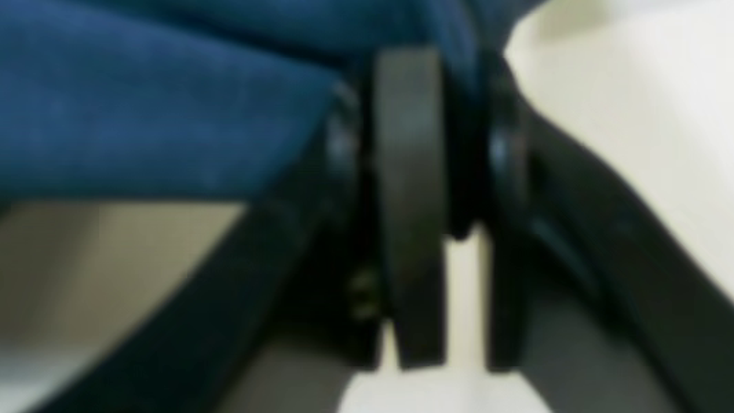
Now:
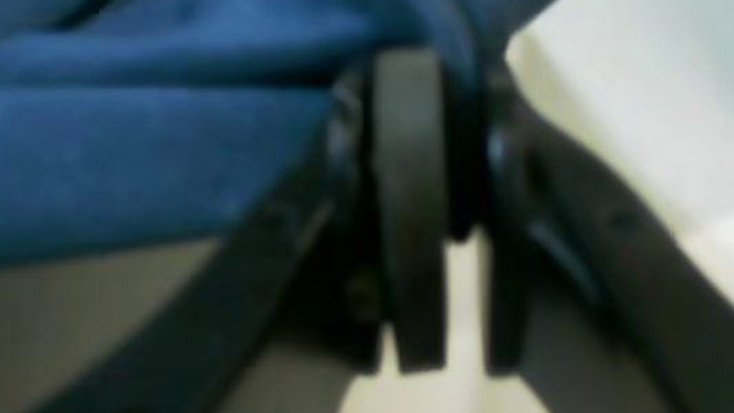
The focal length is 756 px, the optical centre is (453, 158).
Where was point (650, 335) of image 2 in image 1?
on the gripper
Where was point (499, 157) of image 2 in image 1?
on the gripper
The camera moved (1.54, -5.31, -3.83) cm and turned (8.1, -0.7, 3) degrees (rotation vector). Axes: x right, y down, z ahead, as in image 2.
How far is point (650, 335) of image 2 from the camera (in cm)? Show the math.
Match in image 1: it moves with the camera, so can't triangulate
Estimated depth ~ 6.5 cm
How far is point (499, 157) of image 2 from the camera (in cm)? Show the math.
Match in image 1: it moves with the camera, so can't triangulate
Estimated depth ~ 9.5 cm
